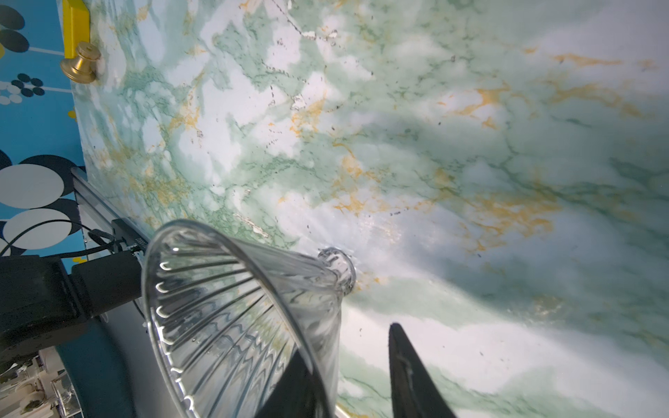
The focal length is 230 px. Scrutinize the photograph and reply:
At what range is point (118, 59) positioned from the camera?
10.44 inches

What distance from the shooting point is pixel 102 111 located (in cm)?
31.8

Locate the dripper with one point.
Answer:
(235, 307)

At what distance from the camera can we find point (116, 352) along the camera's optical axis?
0.505 metres

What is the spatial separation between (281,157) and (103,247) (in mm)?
319

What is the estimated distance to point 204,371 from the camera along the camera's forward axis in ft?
0.412

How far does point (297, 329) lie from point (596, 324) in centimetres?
12.0

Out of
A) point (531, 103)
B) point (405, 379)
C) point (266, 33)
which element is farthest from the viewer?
point (266, 33)

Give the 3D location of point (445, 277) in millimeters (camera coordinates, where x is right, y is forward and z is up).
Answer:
(49, 123, -37)

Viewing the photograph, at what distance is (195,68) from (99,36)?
0.203 m

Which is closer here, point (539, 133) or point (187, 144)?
point (539, 133)

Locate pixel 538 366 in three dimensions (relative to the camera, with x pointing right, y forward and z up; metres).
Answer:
(0.086, 0.109, -0.072)

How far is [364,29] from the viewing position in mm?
120

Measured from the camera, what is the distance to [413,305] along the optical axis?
0.136 meters

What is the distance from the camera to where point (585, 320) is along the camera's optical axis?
0.319 ft

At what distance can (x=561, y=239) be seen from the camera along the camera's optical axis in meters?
0.096

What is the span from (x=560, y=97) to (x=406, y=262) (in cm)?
9.5

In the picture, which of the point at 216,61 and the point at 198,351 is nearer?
the point at 198,351
